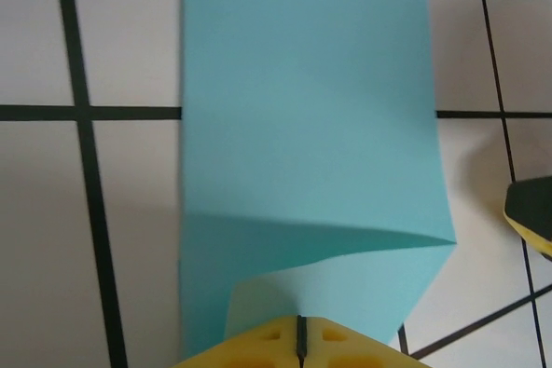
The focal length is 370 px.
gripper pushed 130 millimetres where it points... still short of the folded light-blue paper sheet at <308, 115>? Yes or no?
no

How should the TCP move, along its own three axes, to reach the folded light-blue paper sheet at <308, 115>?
right 2 millimetres / up 41 millimetres / forward 64 millimetres

